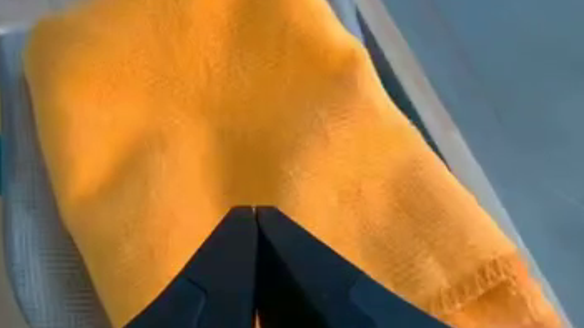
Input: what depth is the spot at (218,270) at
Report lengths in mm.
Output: 76 mm.
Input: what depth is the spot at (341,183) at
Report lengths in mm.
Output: 168 mm.
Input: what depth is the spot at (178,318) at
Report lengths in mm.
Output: 62 mm.
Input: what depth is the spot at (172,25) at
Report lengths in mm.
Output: 174 mm.
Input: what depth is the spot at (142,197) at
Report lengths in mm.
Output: 155 mm.
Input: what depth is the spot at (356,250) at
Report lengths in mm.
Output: 160 mm.
